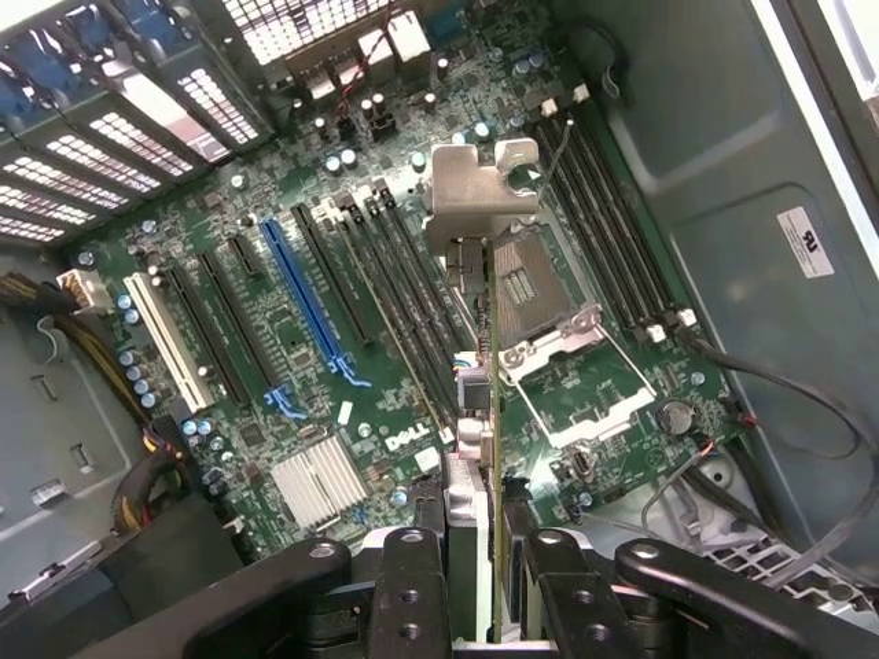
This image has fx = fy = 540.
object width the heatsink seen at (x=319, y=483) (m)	0.04
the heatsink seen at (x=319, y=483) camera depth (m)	0.32
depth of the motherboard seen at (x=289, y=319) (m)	0.32
